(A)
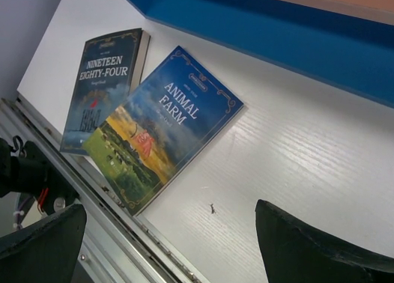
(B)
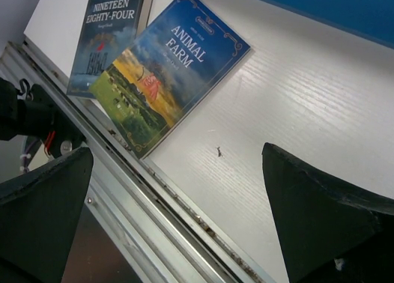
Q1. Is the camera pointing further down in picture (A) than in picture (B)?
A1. no

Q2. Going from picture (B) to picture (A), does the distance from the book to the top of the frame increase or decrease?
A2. increase

